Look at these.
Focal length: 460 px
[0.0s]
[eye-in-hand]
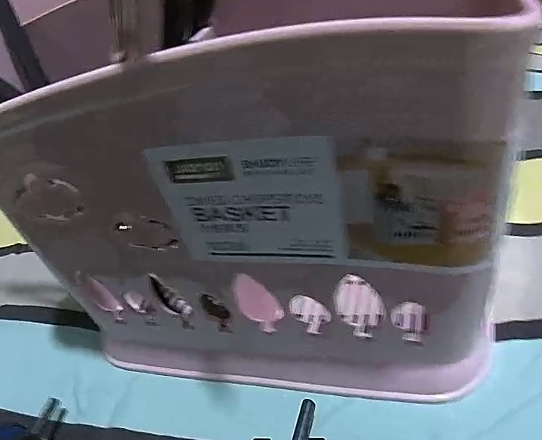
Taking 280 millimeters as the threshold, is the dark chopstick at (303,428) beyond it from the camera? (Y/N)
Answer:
N
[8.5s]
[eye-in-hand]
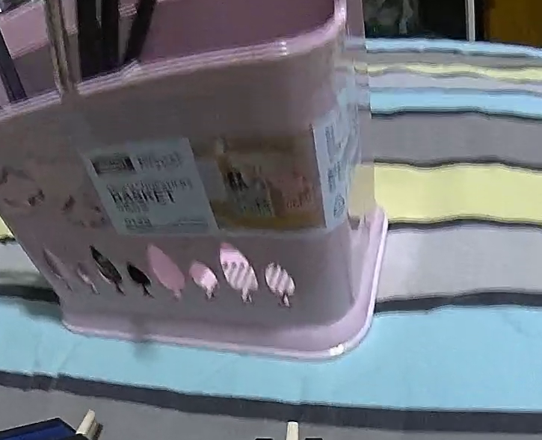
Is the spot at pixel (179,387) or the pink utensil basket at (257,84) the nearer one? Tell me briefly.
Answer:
The pink utensil basket at (257,84) sits closer.
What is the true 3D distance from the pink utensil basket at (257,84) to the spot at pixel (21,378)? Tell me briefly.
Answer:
roughly 167 millimeters
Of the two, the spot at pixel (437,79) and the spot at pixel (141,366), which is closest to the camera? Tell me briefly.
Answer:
The spot at pixel (141,366) is in front.
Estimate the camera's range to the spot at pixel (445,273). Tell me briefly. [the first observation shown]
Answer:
Maybe 95 millimeters.
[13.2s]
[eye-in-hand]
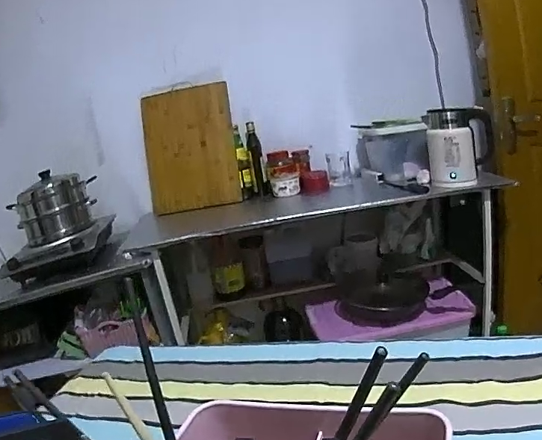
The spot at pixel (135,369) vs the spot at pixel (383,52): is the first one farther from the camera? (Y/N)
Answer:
N
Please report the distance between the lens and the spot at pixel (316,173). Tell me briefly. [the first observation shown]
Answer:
I'd say 86 millimeters.
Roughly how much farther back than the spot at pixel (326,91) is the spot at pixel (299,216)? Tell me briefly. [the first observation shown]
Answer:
That's about 22 millimeters.
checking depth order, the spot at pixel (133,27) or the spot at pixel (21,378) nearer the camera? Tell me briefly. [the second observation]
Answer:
It looks like the spot at pixel (133,27) is nearer.
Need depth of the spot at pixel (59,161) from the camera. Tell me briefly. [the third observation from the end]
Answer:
About 99 millimeters.
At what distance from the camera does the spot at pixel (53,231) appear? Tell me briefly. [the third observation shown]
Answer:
About 1305 millimeters.
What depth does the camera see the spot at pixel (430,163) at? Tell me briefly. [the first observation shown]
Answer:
Approximately 77 millimeters.
